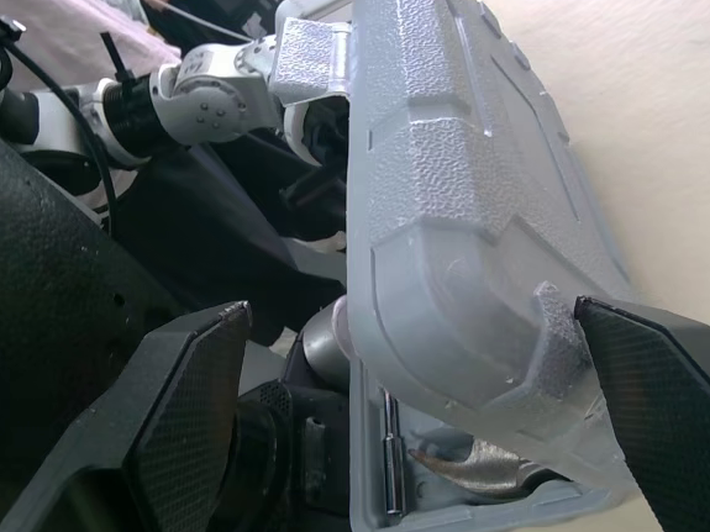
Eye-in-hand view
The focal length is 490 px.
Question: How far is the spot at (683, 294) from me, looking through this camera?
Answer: The spot at (683, 294) has a depth from the camera of 16.7 centimeters.

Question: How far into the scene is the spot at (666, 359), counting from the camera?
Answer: The spot at (666, 359) lies at roughly 6.9 centimeters from the camera.

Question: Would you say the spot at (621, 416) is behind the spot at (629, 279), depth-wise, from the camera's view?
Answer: No.

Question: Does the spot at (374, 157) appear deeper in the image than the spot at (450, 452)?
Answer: No.

